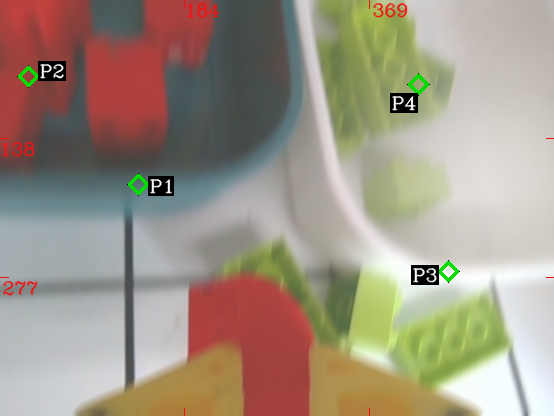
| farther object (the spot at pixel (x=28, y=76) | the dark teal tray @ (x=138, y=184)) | The spot at pixel (x=28, y=76). |
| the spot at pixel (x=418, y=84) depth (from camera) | 22.4 centimetres. |
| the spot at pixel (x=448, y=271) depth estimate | 15.8 centimetres. |
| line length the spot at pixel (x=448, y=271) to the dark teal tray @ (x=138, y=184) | 11.5 centimetres. |
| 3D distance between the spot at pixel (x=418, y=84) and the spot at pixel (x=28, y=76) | 18.3 centimetres. |
